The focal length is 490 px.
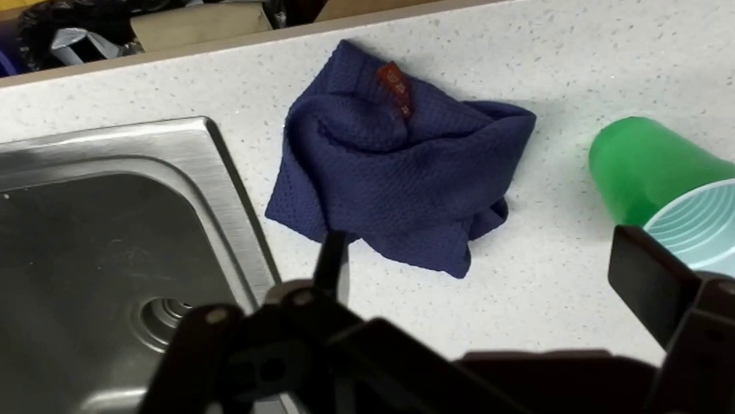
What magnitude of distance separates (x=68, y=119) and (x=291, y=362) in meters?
0.339

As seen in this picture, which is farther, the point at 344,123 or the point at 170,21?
the point at 170,21

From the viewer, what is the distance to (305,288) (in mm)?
121

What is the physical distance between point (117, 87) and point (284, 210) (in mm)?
146

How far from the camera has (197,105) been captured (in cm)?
35.1

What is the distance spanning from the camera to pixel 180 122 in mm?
356

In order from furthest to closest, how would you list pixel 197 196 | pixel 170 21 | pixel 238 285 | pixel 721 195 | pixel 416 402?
pixel 170 21, pixel 238 285, pixel 197 196, pixel 721 195, pixel 416 402

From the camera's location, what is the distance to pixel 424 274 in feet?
1.395

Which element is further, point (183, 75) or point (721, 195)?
point (183, 75)

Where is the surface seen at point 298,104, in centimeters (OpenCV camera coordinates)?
(-4.4, -6.6, 31.3)

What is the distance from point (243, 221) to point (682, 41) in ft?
1.119

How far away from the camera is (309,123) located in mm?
314

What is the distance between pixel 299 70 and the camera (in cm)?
33.2

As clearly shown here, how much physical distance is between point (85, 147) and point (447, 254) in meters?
0.280

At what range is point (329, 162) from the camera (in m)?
0.317

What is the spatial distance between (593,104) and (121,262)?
537 millimetres

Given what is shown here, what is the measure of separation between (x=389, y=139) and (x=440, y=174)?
0.040m

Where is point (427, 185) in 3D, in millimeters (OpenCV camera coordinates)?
(39, -14, 317)

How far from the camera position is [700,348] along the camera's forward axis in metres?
0.083

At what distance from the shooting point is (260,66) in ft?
1.089

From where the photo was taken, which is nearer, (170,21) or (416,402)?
(416,402)

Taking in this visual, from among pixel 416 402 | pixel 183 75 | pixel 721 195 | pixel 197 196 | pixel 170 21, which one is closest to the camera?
pixel 416 402

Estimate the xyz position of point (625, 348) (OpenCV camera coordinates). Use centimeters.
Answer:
(24.8, 13.5, 46.2)
